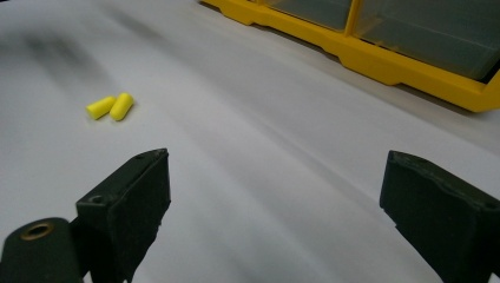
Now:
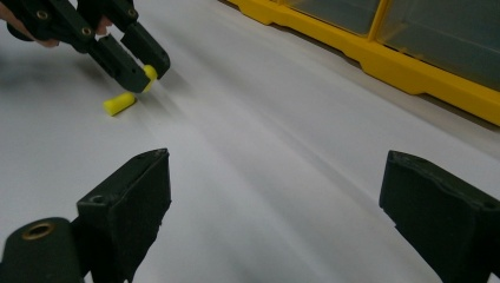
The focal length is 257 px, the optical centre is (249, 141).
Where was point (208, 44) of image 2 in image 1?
[190, 46]
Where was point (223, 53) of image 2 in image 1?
[205, 54]
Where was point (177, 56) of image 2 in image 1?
[159, 58]
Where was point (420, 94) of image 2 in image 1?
[396, 85]
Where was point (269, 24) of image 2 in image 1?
[250, 24]
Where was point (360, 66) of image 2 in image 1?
[339, 61]
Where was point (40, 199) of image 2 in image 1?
[23, 206]
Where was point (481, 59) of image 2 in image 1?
[451, 48]
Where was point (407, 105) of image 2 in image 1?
[385, 96]
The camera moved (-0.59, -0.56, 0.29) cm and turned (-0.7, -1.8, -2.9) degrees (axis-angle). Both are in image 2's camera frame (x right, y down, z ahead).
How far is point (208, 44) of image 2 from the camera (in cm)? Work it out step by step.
In image 1: (190, 46)
Lens distortion: small
Without the rotation = (190, 46) rotated by (0.7, 1.8, 2.9) degrees = (203, 40)
Disparity in x = 203 − 208 = -5 px, too small to triangulate
Estimated depth ≈ 29.6 cm
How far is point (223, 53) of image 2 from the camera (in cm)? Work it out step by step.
In image 1: (205, 54)
Lens distortion: small
Without the rotation = (205, 54) rotated by (0.7, 1.8, 2.9) degrees = (218, 49)
Disparity in x = 218 − 223 = -5 px, too small to triangulate
Estimated depth ≈ 28.1 cm
